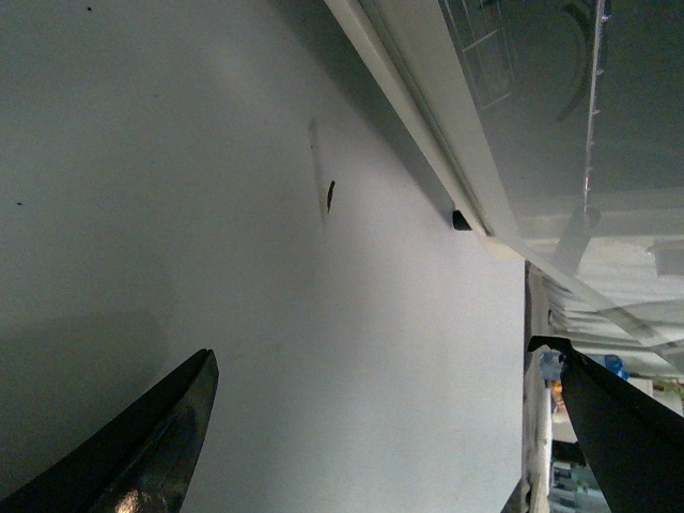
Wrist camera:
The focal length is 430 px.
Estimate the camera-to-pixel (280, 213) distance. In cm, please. 15.3
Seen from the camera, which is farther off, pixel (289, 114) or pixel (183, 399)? pixel (289, 114)
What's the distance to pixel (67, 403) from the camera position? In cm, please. 8.8
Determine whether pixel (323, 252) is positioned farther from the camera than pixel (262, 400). yes
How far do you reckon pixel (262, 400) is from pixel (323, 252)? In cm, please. 6.5
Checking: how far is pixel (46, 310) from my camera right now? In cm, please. 8.5
